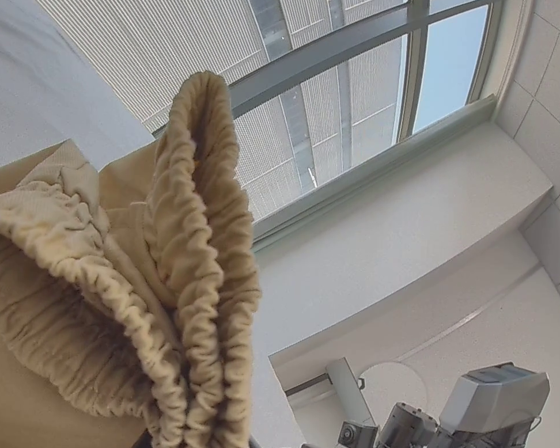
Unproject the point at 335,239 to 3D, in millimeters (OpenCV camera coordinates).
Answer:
(394, 104, 2192)

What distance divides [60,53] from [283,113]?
120.4 cm

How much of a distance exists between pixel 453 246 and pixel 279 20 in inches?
70.30

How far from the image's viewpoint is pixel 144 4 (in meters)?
0.919

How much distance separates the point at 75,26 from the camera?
819mm

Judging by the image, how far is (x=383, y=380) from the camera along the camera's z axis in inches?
93.87

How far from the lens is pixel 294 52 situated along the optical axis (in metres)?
1.451

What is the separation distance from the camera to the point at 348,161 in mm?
2306

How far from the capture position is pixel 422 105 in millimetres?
2258

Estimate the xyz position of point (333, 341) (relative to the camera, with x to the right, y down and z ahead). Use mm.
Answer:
(495, 979, 2493)

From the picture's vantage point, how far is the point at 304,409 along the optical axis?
7.664ft

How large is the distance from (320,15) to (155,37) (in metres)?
0.811

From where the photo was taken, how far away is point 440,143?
2363mm

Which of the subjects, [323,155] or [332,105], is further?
[323,155]

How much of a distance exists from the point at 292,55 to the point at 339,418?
261.0 cm

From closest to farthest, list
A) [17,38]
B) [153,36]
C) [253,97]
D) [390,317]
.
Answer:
[17,38] < [153,36] < [253,97] < [390,317]

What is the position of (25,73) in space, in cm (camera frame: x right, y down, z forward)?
(-38.0, -26.4, 34.1)

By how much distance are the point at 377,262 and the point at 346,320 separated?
0.445 meters

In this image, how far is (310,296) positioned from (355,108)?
1.264 meters

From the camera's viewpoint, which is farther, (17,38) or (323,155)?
(323,155)

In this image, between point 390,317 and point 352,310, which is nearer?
point 352,310

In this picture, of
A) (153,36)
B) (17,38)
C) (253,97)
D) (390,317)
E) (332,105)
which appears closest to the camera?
(17,38)

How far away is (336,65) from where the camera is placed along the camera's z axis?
155.5 cm
